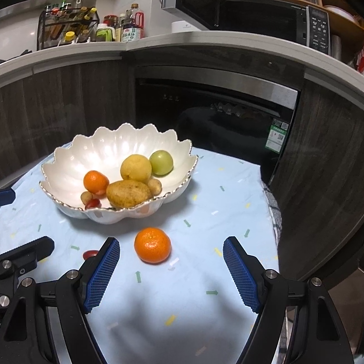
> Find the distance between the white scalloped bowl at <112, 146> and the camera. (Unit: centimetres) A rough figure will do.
That's 37 centimetres.
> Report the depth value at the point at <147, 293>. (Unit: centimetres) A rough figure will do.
Close to 16 centimetres.
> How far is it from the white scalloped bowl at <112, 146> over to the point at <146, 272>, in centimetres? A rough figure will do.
I get 30 centimetres.
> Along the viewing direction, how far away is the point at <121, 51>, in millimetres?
512 millimetres or so.
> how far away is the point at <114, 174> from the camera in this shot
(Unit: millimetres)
Roughly 333 millimetres.
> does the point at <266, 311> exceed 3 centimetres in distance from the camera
yes
